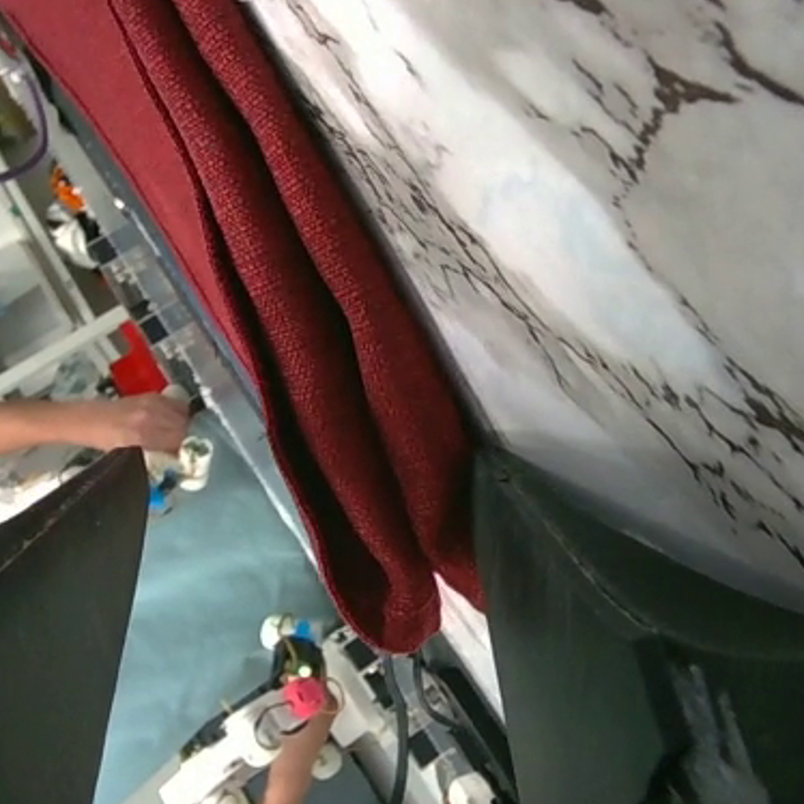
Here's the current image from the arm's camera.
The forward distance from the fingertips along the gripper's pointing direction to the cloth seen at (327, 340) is 1.2 centimetres.
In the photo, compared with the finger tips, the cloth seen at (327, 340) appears higher.
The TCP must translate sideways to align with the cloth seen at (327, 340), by 0.4 centimetres right.
